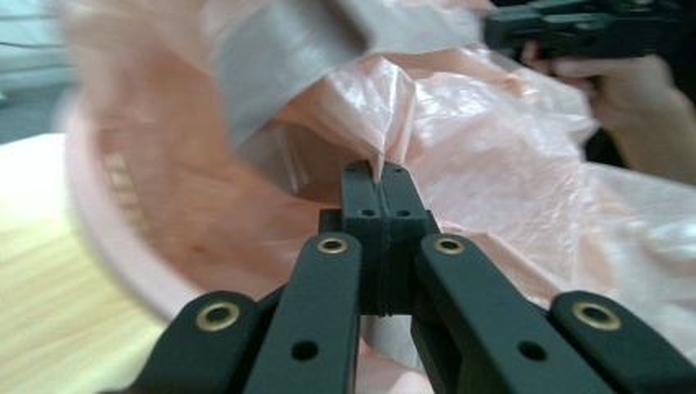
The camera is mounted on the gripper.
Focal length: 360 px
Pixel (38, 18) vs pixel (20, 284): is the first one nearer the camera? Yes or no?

no

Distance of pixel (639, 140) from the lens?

Estimated at 319 millimetres.

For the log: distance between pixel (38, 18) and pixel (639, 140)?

~2427 millimetres

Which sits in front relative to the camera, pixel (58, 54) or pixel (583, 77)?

Pixel (583, 77) sits closer.

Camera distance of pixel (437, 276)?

It's 67 millimetres away.

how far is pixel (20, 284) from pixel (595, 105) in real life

They're about 545 millimetres apart.

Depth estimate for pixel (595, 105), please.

310 millimetres or so.

